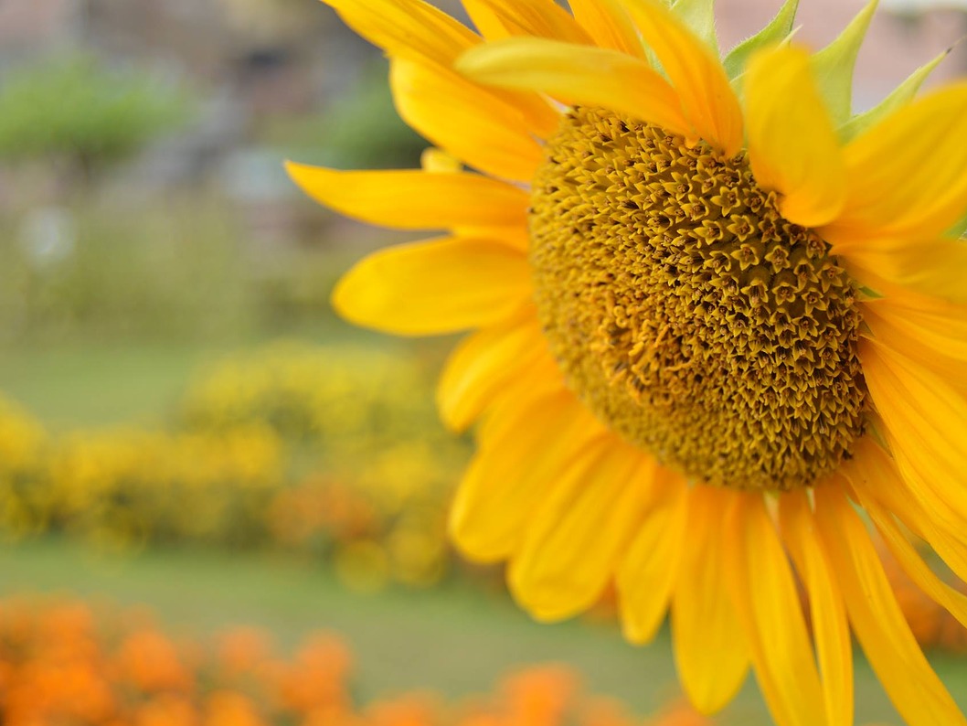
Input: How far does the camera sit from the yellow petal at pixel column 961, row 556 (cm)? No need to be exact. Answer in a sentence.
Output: The depth of the yellow petal at pixel column 961, row 556 is 38 cm.
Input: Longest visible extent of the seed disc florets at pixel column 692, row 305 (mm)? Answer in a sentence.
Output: The span of the seed disc florets at pixel column 692, row 305 along its longest direction is 112 mm.
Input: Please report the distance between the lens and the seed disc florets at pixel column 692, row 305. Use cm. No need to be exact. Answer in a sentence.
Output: From where the picture was taken, the seed disc florets at pixel column 692, row 305 is about 43 cm away.
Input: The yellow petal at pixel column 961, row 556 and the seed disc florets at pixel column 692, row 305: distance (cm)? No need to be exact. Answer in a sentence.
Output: The Euclidean distance from the yellow petal at pixel column 961, row 556 to the seed disc florets at pixel column 692, row 305 measures 10 cm.
